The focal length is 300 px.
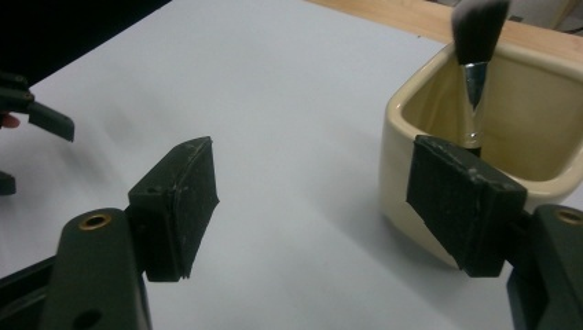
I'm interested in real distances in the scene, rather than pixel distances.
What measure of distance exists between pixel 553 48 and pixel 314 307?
1.191 ft

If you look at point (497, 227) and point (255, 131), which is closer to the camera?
point (497, 227)

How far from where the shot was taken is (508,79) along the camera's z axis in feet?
0.533

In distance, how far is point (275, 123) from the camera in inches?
11.97

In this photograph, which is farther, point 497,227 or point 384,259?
point 384,259

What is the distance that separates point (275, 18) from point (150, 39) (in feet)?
0.648

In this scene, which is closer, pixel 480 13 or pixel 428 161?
pixel 428 161

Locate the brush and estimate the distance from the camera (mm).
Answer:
[476,41], 150 mm

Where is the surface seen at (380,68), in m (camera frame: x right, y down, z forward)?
(0.096, -0.105, 0.319)

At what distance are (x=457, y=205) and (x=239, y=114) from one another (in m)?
0.267

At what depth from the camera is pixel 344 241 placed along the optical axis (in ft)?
0.728

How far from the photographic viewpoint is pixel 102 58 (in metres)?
0.450

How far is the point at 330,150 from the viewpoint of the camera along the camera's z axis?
27.1cm

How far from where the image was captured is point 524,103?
0.165 meters

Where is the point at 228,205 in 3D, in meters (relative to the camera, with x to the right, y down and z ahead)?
(-0.053, 0.035, 0.260)

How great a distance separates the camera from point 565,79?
0.143m

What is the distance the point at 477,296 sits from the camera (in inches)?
7.24

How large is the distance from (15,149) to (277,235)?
14.15 inches

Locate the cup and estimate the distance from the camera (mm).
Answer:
(508, 124), 179 mm
